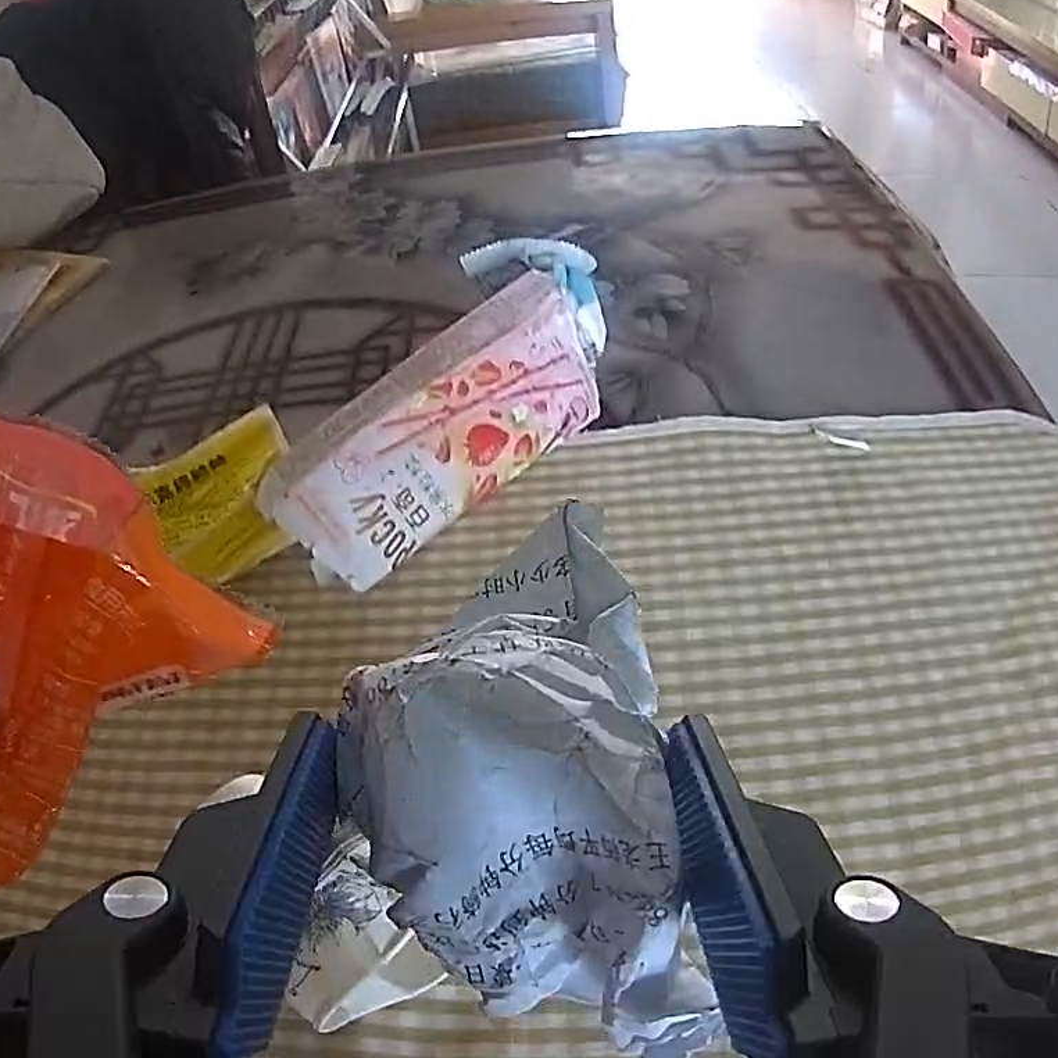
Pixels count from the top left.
Q1. Which direction, right or left, would a robot push the checked cloth @ <915, 704> to get it to the pink Pocky box @ <443, 440>?
A1. Left

Q2. Is the pink Pocky box @ <443, 440> narrow enough to fit in a gripper that opens to 3 centimeters? Answer yes or no.
A2. No

Q3. which way does the pink Pocky box @ <443, 440> move in the image to get to the checked cloth @ <915, 704>, up or down?
A3. Down

